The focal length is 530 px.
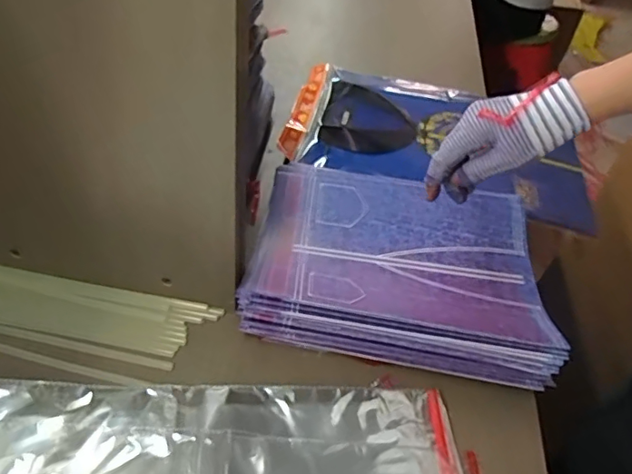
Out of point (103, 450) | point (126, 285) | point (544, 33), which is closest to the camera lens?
point (103, 450)

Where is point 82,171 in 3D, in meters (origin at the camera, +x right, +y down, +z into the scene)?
(-0.219, -0.061, 0.479)

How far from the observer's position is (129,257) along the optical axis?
0.51 m

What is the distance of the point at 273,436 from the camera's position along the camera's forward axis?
0.44 meters

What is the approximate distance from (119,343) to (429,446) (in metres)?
0.30

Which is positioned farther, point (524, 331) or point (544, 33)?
point (544, 33)

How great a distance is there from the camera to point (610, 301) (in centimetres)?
103.1

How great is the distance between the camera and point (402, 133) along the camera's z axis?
792 mm

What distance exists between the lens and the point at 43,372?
456 millimetres

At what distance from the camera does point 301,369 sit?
49.4 centimetres

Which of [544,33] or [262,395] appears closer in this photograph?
[262,395]

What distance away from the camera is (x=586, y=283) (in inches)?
42.43

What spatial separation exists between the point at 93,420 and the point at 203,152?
0.25m

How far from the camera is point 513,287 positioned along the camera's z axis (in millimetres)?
554

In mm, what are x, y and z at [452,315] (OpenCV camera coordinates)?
(123, 72, 487)

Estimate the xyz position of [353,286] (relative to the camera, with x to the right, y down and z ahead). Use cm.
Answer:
(3.6, 4.9, 51.9)

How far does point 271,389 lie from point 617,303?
81.4 centimetres

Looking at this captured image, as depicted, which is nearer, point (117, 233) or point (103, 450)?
point (103, 450)

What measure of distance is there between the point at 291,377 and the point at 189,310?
0.13 m

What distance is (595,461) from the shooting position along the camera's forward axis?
2.329 ft

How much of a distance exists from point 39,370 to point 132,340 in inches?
3.35

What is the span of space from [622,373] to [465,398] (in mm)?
595

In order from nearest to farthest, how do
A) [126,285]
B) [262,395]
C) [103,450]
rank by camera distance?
[103,450], [262,395], [126,285]
